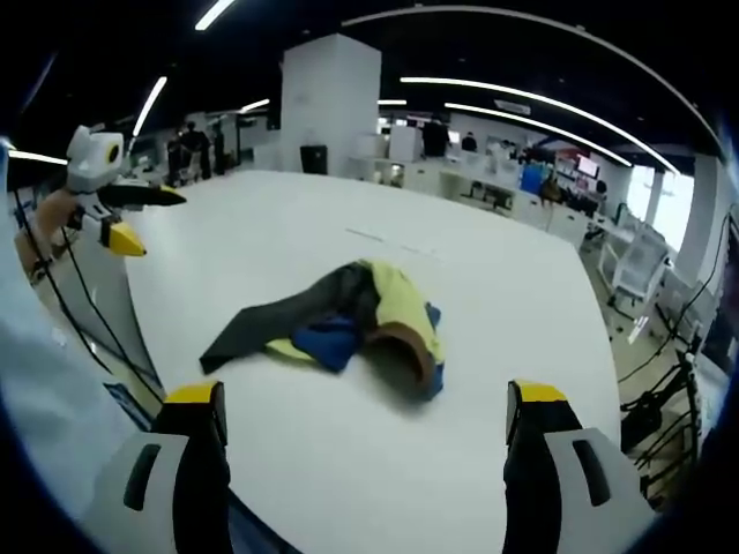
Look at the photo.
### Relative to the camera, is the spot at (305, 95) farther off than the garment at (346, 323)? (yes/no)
Yes.

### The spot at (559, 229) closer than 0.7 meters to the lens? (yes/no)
No.

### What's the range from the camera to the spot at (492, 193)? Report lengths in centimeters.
393.3 centimeters.

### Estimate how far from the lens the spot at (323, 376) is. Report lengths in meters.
0.284 meters.

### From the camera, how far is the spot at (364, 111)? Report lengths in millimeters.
2868 millimeters.

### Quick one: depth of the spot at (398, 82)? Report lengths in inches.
176.5 inches.

